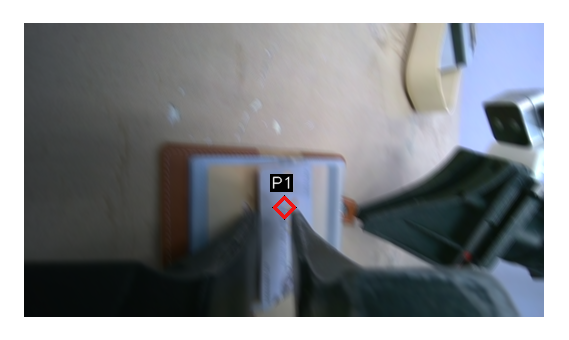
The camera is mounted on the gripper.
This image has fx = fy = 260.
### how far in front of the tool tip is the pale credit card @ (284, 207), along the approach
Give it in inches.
About 0.7in.

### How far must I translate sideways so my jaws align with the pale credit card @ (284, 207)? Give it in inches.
Right by 0.2in.

